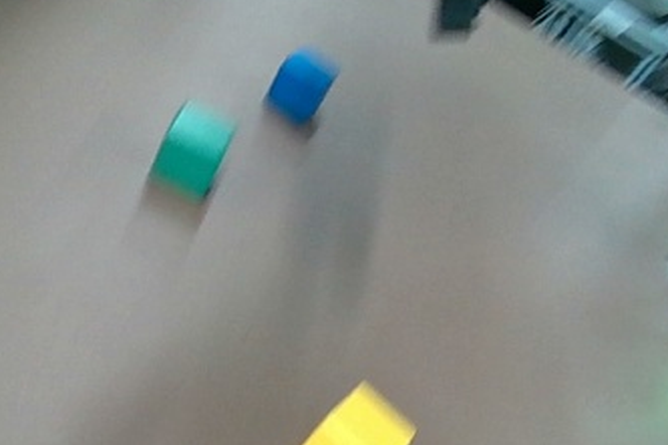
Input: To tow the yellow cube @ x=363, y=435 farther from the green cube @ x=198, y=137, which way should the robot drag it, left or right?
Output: Right
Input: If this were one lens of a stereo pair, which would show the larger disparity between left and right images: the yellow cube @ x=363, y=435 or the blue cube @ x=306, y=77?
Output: The yellow cube
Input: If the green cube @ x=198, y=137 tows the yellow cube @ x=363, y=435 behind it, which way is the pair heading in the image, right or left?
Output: Left
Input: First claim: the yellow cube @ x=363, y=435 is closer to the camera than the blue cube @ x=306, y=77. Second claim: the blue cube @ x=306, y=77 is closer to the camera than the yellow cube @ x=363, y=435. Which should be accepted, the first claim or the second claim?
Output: The first claim
